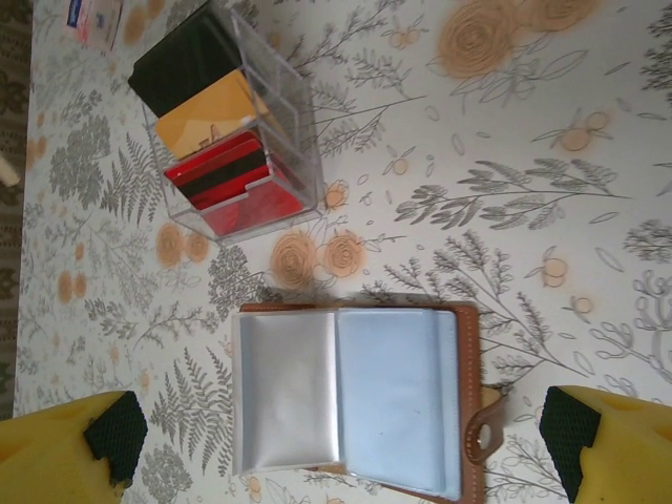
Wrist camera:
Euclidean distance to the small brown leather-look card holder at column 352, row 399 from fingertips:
155 mm
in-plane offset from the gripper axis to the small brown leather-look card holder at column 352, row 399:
7 mm to the right, 108 mm down
